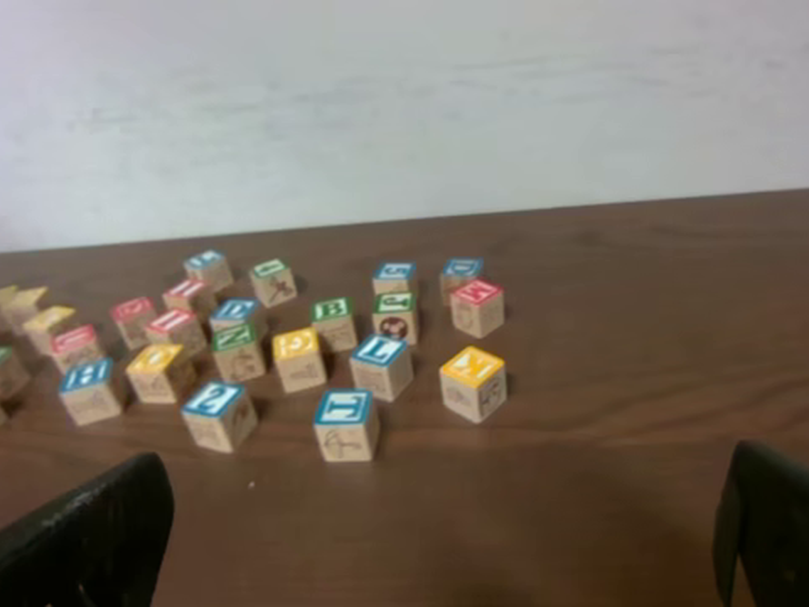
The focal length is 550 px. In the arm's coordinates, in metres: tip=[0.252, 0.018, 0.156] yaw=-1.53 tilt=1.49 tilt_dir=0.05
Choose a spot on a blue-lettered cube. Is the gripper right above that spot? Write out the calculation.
Blue-lettered cube: pixel (216, 412)
Going straight down, the gripper lands: below the picture
Gap right in the picture ≈ -0.151 m
Gap up in the picture ≈ 0.185 m
Picture right, in the arm's axes = (cos(yaw), sin(yaw)) = (cos(-1.53), sin(-1.53)) = (0.041, -0.999)
Picture up, in the arm's axes = (-sin(yaw), cos(yaw)) = (0.999, 0.041)
Move = gap right * picture right + gap up * picture up = -0.151 * (0.041, -0.999) + 0.185 * (0.999, 0.041) = (0.179, 0.158) m
Goal = tip + move = (0.252, 0.018) + (0.179, 0.158) = (0.431, 0.176) m
Distance to move = sqrt(0.179^2 + 0.158^2) = 0.239 m
Lined up (within 0.02 m)? 0.239 >= 0.02, so no
